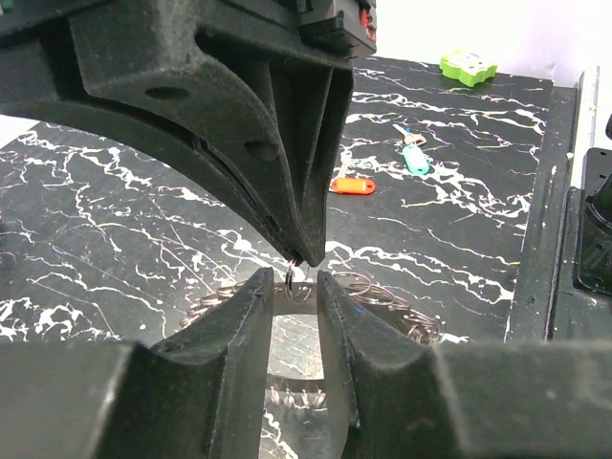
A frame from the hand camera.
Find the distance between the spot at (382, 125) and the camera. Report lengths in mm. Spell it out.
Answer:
Four hundred ninety-six millimetres
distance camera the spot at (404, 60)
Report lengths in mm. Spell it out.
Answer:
Five hundred ninety-nine millimetres
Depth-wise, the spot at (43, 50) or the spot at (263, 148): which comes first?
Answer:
The spot at (43, 50)
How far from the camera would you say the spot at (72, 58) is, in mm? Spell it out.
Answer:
Sixty-eight millimetres
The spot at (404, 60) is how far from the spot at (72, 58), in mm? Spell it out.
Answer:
Six hundred twenty-two millimetres
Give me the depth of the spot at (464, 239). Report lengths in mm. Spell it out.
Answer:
Three hundred sixty-eight millimetres
